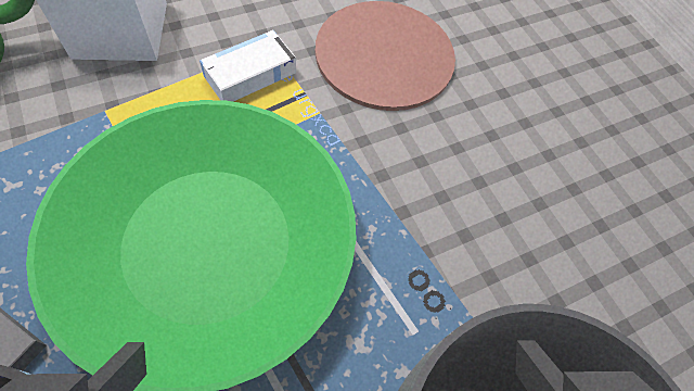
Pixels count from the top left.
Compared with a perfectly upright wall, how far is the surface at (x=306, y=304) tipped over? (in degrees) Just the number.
51
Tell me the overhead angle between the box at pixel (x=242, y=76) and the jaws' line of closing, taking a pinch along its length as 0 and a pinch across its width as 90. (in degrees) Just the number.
35
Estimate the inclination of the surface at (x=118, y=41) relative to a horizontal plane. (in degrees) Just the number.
90
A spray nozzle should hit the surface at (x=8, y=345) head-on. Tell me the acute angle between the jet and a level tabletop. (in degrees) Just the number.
90
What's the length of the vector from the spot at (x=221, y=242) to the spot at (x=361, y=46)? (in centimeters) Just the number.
16
